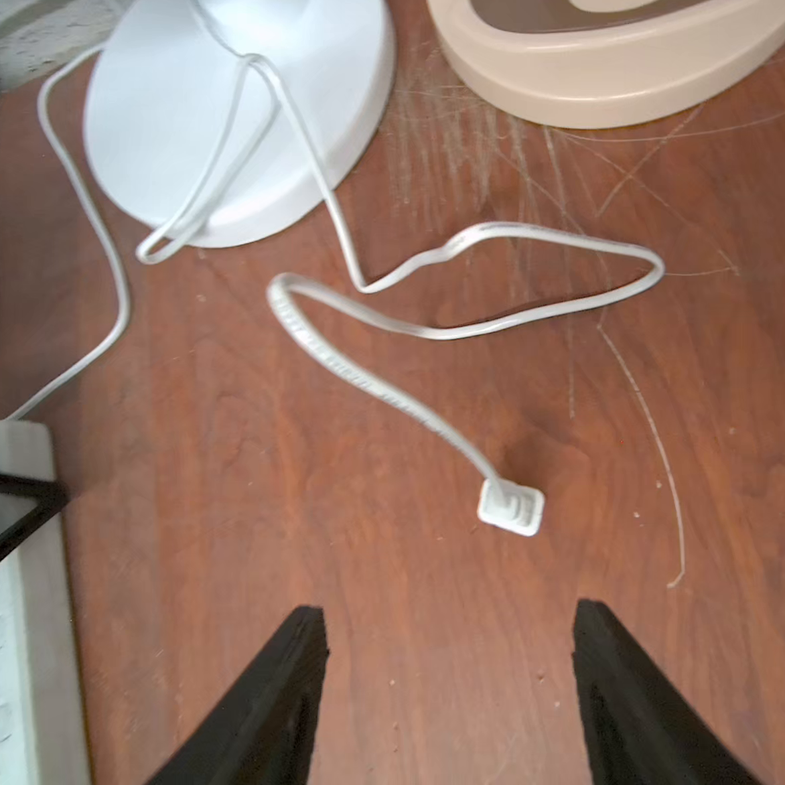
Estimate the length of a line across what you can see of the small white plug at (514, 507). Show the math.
Real size ≈ 3.1 cm
Opposite edges: (480, 496), (542, 516)
Apparent size = √((542 - 480)² + (516 - 496)²) = 65 px
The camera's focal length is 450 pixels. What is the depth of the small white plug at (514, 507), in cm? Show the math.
Depth = focal length · real size / apparent size = 450 · 3.1 / 65 = 21.5 cm
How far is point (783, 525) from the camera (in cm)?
18.7
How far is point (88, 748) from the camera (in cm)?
25.3
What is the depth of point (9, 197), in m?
0.351
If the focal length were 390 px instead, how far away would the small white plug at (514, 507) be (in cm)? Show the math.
Depth = focal length · real size / apparent size = 390 · 3.1 / 65 = 18.6 cm
